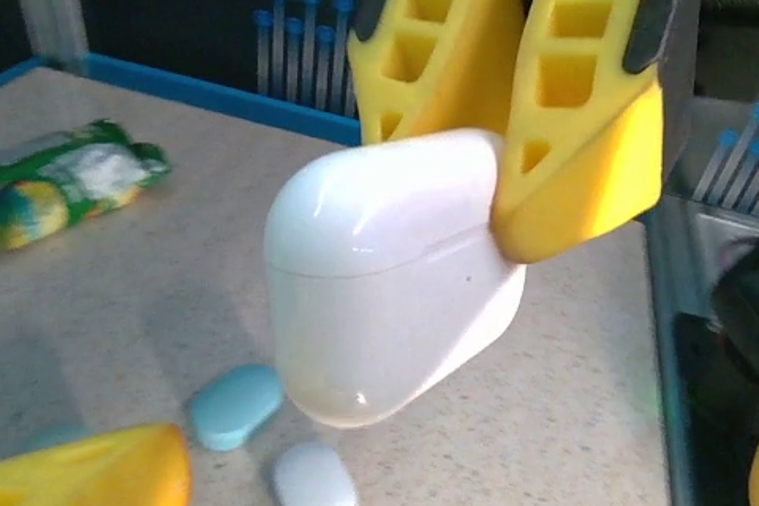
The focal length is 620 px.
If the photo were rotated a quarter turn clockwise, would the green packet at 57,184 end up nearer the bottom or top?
top
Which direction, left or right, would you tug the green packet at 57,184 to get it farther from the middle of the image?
left
